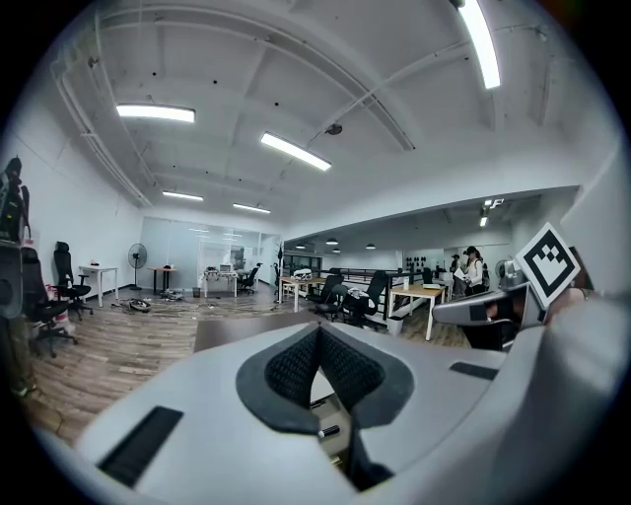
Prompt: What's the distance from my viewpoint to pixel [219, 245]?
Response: 448.5 cm from the camera.

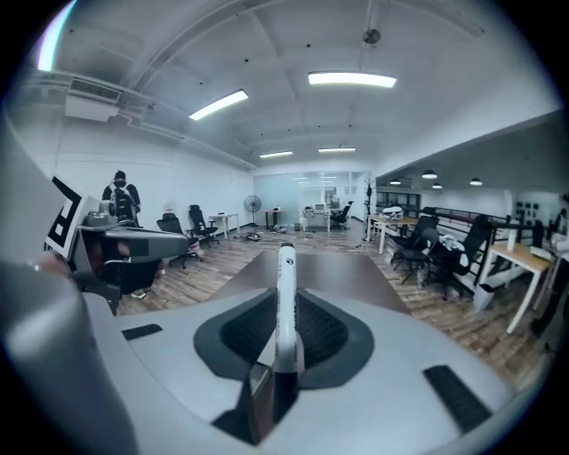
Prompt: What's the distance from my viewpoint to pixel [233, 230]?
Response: 480.7 cm from the camera.

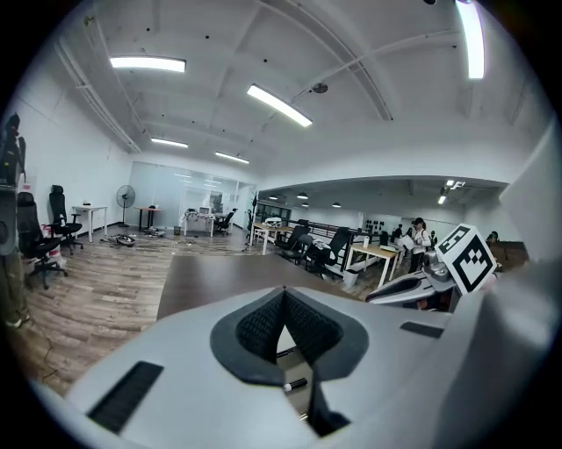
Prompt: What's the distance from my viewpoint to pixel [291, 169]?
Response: 404.0 cm from the camera.

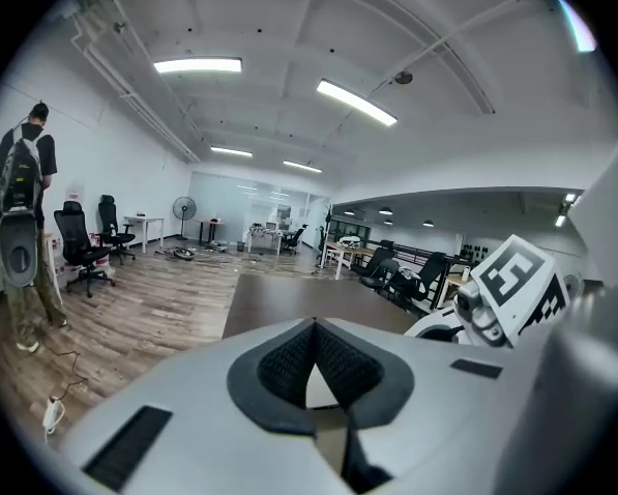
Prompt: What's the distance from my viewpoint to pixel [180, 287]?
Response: 172.0 cm from the camera.

